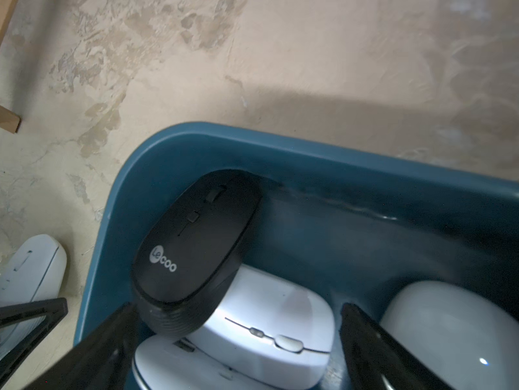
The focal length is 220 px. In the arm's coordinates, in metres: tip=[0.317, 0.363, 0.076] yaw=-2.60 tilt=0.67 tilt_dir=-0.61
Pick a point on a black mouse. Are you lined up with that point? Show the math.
Black mouse: pixel (193, 248)
Going straight down, the gripper lands at: (259, 293)
Error right in the image ≈ -0.030 m
Error up in the image ≈ 0.025 m
Image right, in the arm's axes = (cos(yaw), sin(yaw)) = (cos(-2.60), sin(-2.60)) = (-0.857, -0.516)
Image up, in the arm's axes = (-sin(yaw), cos(yaw)) = (0.516, -0.857)
Move = error right × image right + error up × image up = -0.030 × (-0.857, -0.516) + 0.025 × (0.516, -0.857) = (0.039, -0.006) m
Target = tip + move = (0.317, 0.363) + (0.039, -0.006) = (0.356, 0.357) m
Length of the move = √(0.039² + (-0.006)²) = 0.039 m
Lined up (within 0.02 m)? 0.039 ≥ 0.02, so no
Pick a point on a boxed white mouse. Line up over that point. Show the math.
Boxed white mouse: pixel (267, 332)
Going straight down, the gripper lands at: (259, 293)
Error right in the image ≈ 0.005 m
Error up in the image ≈ -0.019 m
Image right, in the arm's axes = (cos(yaw), sin(yaw)) = (cos(-2.60), sin(-2.60)) = (-0.857, -0.516)
Image up, in the arm's axes = (-sin(yaw), cos(yaw)) = (0.516, -0.857)
Move = error right × image right + error up × image up = 0.005 × (-0.857, -0.516) + (-0.019) × (0.516, -0.857) = (-0.014, 0.014) m
Target = tip + move = (0.317, 0.363) + (-0.014, 0.014) = (0.303, 0.377) m
Length of the move = √((-0.014)² + 0.014²) = 0.01980 m
Already lined up (within 0.02 m)? 0.01980 < 0.02, so yes
